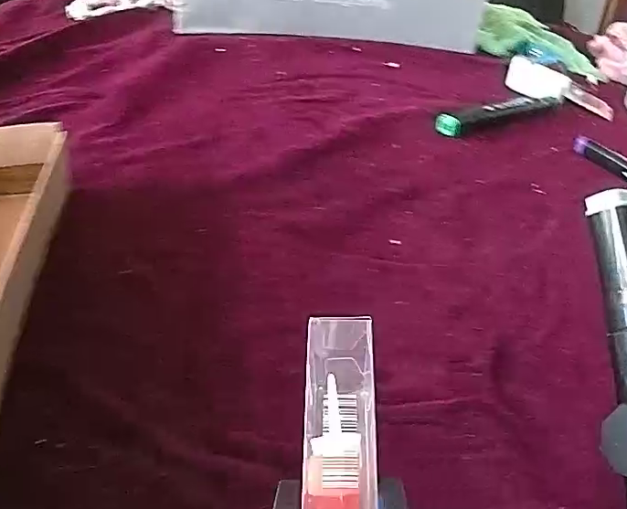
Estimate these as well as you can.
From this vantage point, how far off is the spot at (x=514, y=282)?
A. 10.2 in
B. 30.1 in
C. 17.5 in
A. 10.2 in
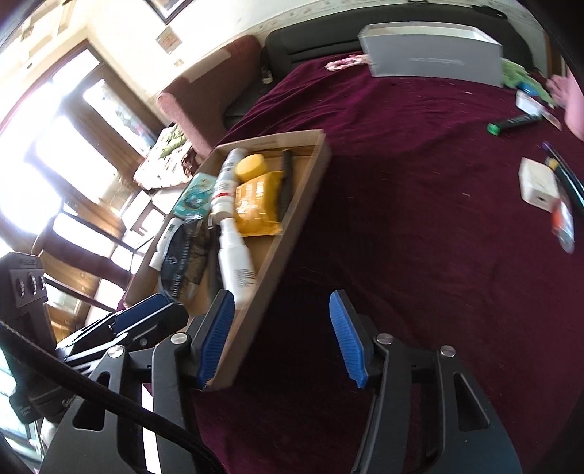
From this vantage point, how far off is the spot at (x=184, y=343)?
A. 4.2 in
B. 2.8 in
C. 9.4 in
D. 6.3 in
B. 2.8 in
